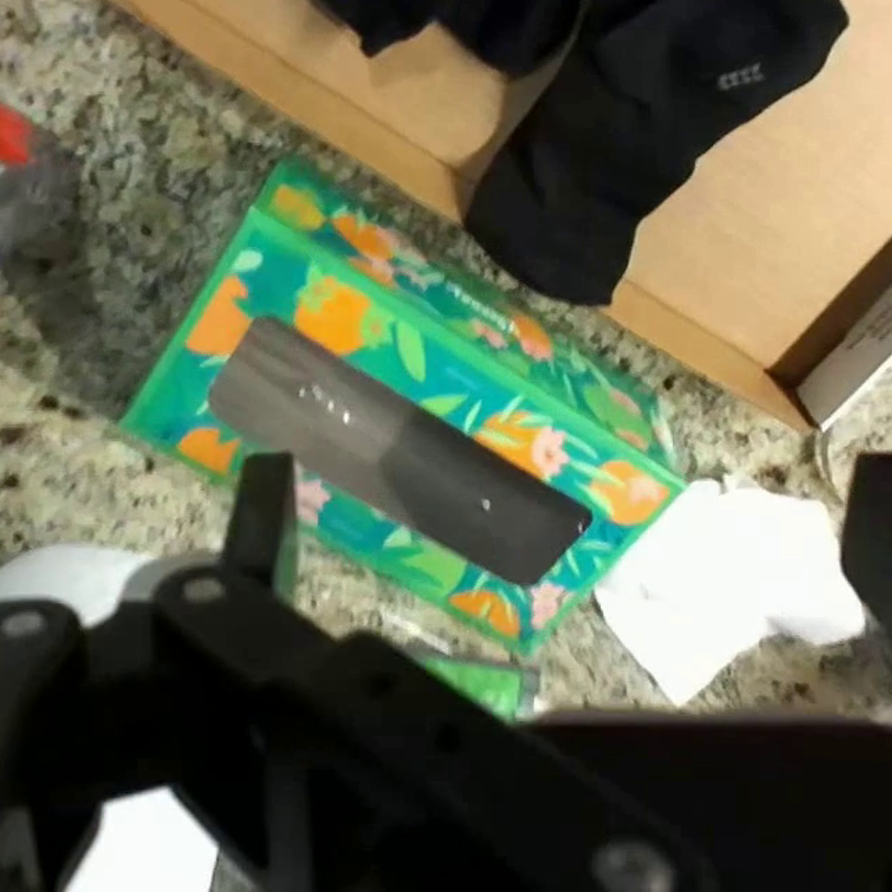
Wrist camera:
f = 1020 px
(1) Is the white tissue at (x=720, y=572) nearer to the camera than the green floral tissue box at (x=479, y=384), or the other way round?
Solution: The green floral tissue box.
